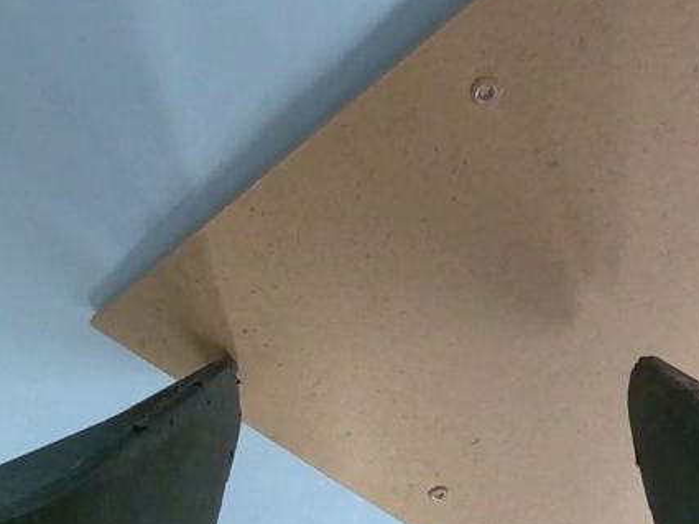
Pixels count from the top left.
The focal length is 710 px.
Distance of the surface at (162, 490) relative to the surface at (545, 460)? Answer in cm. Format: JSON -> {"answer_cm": 11.1}
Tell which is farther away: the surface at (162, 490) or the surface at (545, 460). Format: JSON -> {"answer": "surface at (545, 460)"}
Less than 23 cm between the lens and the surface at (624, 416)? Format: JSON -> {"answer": true}
